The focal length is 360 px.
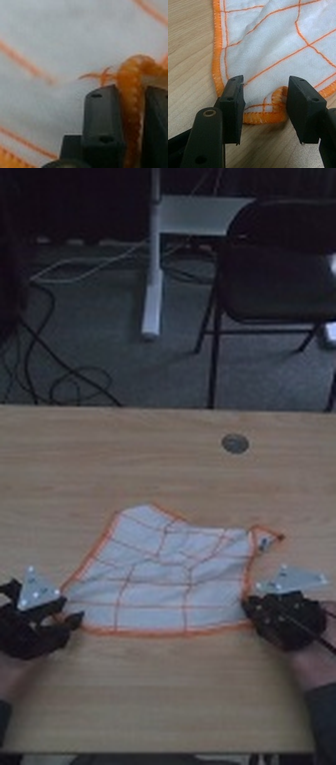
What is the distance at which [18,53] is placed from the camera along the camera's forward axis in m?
0.13

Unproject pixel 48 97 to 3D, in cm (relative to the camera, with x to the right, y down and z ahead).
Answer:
(-1.1, 0.5, 11.6)

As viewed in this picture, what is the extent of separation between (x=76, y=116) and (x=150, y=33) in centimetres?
4.4

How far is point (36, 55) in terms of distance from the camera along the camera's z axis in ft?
0.42

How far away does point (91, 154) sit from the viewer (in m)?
0.07

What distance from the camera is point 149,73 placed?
0.359ft

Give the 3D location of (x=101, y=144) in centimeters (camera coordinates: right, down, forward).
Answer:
(0.4, 1.3, 7.5)

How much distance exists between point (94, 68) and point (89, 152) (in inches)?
2.20

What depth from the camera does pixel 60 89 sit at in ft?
0.39

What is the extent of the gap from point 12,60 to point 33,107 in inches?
0.82

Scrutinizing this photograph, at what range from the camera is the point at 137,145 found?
9.6 cm

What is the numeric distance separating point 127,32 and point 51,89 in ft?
0.13

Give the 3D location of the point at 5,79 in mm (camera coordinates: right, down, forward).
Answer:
(-26, -1, 120)

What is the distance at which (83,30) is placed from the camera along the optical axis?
0.447 ft

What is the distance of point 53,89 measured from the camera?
0.12 meters

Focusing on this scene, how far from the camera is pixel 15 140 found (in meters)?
0.11

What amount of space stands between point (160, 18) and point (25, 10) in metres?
0.05
